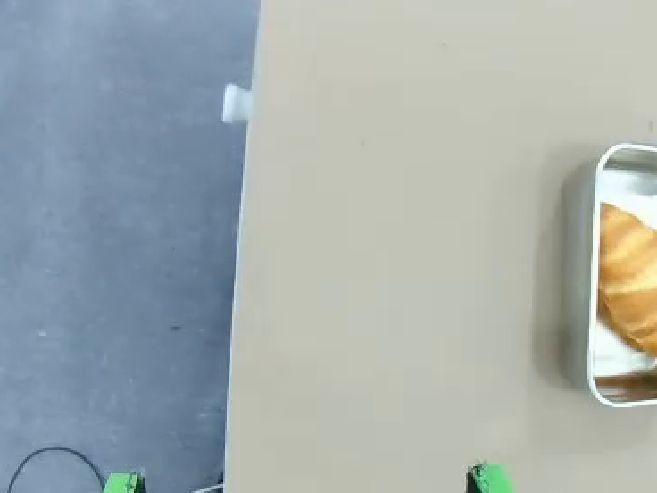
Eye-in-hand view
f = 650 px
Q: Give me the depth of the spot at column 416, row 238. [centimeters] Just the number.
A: 44.3
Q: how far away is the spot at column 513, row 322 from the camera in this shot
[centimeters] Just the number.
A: 45.8
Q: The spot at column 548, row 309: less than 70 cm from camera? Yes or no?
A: Yes.
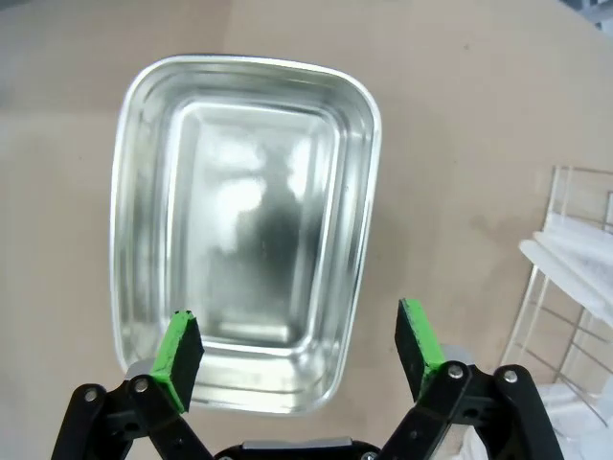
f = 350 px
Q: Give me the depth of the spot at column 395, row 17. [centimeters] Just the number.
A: 20.8
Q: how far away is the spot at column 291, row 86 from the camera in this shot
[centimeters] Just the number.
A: 19.1
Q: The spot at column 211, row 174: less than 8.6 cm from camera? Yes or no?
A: No.
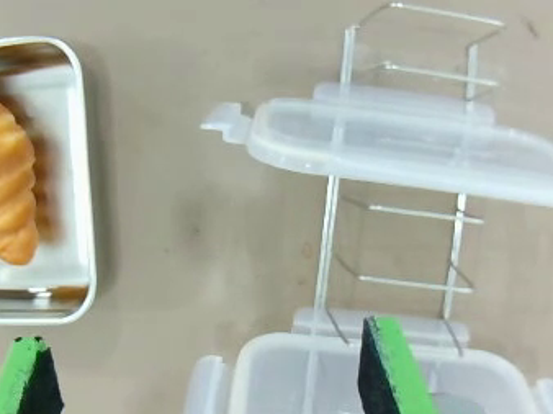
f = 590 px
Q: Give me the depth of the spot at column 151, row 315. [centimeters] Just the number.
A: 41.3
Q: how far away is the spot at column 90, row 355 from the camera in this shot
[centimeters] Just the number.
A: 41.5
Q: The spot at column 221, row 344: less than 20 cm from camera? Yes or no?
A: No.
